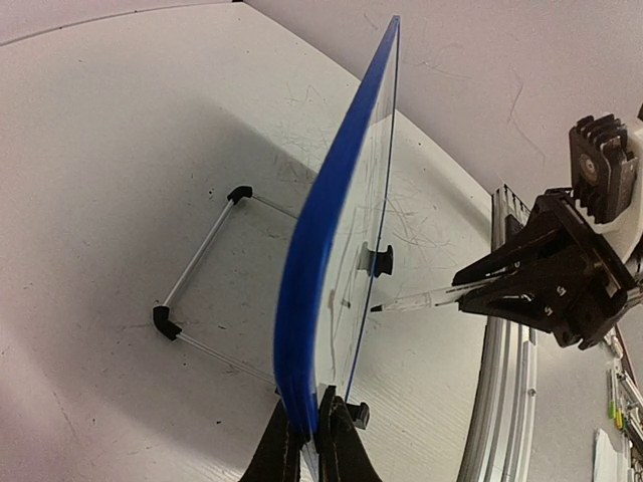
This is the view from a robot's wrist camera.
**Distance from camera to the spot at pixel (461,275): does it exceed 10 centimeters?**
yes

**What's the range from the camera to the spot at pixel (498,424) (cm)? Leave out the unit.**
29.6

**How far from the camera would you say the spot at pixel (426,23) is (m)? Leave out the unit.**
0.563

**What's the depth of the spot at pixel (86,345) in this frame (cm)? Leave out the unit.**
18.1

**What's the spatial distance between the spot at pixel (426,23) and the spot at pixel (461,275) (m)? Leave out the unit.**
0.593

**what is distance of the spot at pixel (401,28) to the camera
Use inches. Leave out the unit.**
23.3

